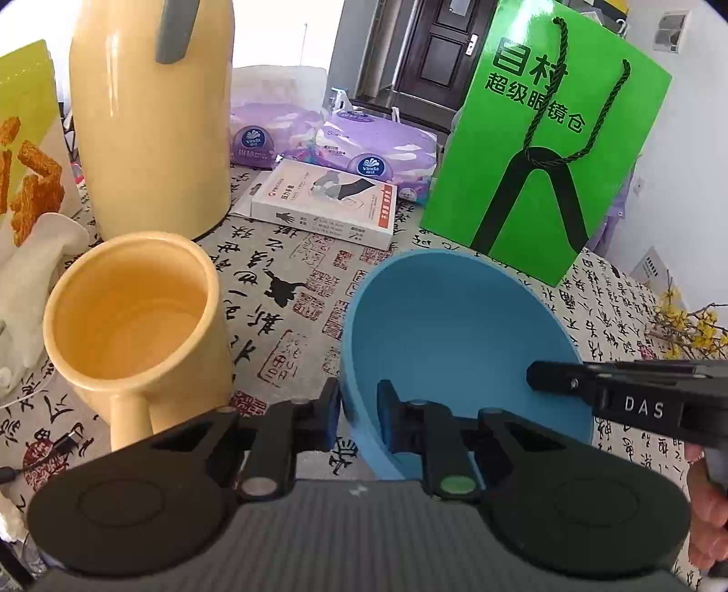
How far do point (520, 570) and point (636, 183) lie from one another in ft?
6.394

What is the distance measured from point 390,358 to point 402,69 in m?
4.569

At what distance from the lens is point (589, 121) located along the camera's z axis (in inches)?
8.29

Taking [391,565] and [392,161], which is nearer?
[391,565]

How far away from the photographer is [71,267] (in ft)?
0.414

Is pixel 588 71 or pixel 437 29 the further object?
pixel 437 29

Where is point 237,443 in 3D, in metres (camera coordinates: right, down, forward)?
(-0.033, 0.038, 0.083)

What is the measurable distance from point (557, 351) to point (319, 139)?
29.8 cm

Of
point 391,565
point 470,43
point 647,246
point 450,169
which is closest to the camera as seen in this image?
point 391,565

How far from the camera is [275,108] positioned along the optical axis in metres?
0.318

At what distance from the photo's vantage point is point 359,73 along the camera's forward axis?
8.615 feet

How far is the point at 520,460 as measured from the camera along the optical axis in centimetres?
6.3

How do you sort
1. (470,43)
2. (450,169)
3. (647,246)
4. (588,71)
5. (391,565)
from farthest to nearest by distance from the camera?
(470,43) → (647,246) → (450,169) → (588,71) → (391,565)

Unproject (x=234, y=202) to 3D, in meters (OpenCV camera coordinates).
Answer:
(-0.122, -0.099, 0.306)

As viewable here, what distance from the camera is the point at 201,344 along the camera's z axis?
0.126 meters

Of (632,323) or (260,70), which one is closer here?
(260,70)

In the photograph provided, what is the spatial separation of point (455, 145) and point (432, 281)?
0.160 m

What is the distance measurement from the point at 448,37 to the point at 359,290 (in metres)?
4.548

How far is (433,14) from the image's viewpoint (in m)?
2.969

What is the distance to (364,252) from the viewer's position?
293 millimetres

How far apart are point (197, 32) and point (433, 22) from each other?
4.494 metres

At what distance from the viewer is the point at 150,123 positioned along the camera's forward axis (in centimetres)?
17.0

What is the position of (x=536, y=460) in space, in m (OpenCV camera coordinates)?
(0.039, 0.034, 0.062)
